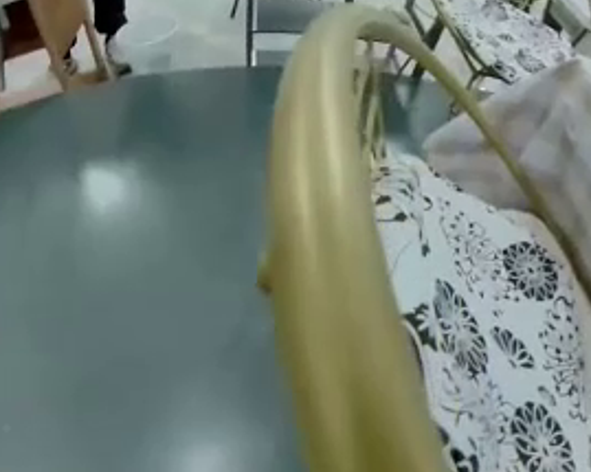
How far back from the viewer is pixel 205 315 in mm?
777

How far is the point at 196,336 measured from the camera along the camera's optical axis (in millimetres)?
754

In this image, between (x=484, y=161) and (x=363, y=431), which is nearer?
(x=363, y=431)

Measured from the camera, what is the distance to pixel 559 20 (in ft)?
3.69

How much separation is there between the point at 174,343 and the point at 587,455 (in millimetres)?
780

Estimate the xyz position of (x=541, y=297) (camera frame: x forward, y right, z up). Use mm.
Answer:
(284, 259, -58)

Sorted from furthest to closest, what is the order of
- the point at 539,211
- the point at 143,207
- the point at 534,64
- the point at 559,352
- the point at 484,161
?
the point at 143,207, the point at 534,64, the point at 484,161, the point at 539,211, the point at 559,352

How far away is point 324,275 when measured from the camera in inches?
2.27

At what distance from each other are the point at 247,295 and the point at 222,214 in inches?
9.06

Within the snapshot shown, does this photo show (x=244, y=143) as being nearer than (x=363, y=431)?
No

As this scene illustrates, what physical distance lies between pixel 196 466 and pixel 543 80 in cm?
87.6

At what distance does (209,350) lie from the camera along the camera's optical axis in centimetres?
73.6

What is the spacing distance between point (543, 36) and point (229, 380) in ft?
3.72

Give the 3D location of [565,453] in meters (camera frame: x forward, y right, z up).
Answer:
(0.165, 0.206, -0.175)

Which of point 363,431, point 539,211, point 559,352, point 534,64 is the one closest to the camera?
point 363,431

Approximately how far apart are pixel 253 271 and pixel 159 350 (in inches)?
10.75

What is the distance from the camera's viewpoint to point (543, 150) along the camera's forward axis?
1.065 ft

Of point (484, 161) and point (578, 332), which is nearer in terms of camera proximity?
point (578, 332)

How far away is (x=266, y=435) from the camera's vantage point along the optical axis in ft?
2.09

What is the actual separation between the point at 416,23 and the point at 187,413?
1.54 metres

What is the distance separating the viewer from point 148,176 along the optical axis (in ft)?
3.20

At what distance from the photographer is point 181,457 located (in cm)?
62.7

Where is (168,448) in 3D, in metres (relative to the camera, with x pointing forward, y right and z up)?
(0.638, -0.298, -0.411)
